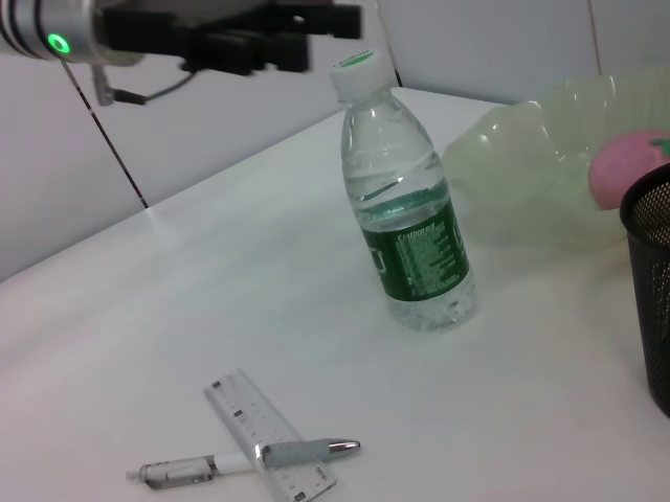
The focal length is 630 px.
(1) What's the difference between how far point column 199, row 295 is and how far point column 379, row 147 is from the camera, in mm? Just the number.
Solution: 212
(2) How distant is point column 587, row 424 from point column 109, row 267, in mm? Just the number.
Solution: 543
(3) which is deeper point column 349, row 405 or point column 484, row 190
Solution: point column 484, row 190
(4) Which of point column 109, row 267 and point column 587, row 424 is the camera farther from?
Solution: point column 109, row 267
